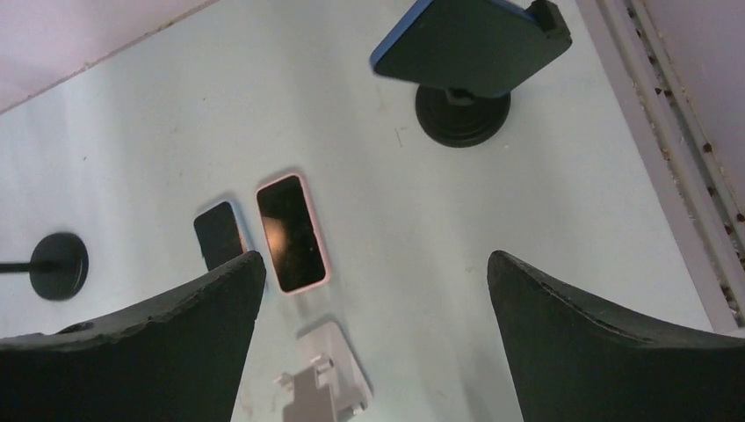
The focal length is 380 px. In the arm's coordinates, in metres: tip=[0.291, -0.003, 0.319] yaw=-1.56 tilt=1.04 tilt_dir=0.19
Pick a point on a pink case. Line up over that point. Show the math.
Pink case: at (293, 173)
Spot straight below the gripper: (455, 258)
Error right in the picture ≈ -0.208 m
Error up in the picture ≈ 0.114 m
Picture right, in the arm's axes = (cos(yaw), sin(yaw)) = (cos(-1.56), sin(-1.56)) = (0.011, -1.000)
Picture up, in the arm's axes = (-sin(yaw), cos(yaw)) = (1.000, 0.011)
Move = error right × picture right + error up × picture up = -0.208 × (0.011, -1.000) + 0.114 × (1.000, 0.011) = (0.112, 0.209) m
Goal = tip + move = (0.291, -0.003) + (0.112, 0.209) = (0.403, 0.206) m
Distance to move = √(0.112² + 0.209²) = 0.237 m
Already lined up (within 0.02 m)? 0.237 ≥ 0.02, so no
